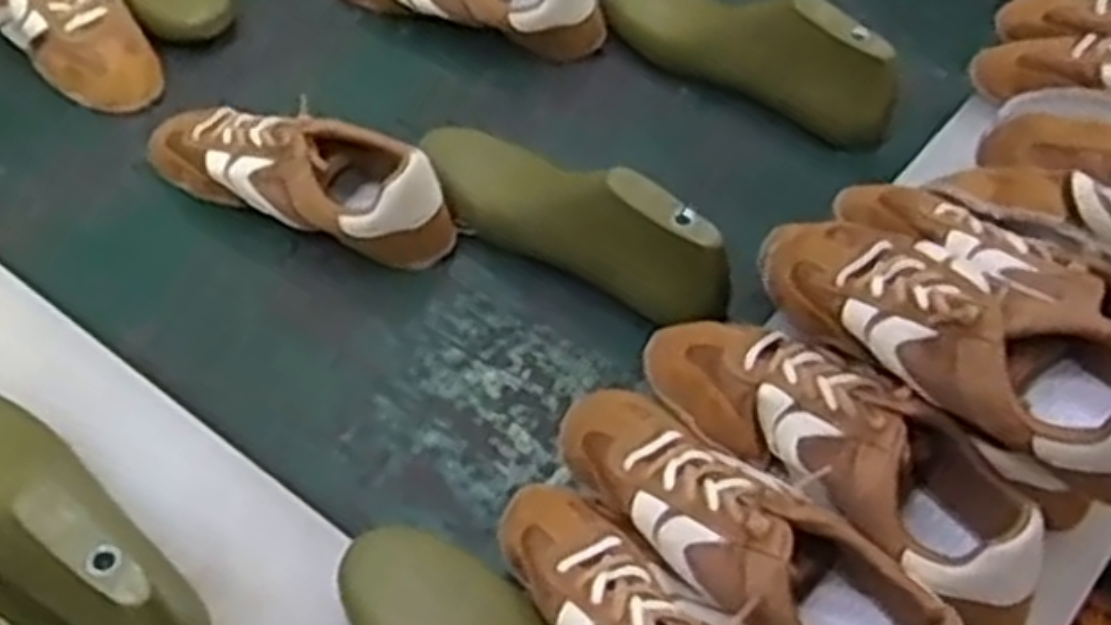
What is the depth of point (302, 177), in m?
0.838
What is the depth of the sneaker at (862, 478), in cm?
67.7
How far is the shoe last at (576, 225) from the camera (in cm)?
83.8
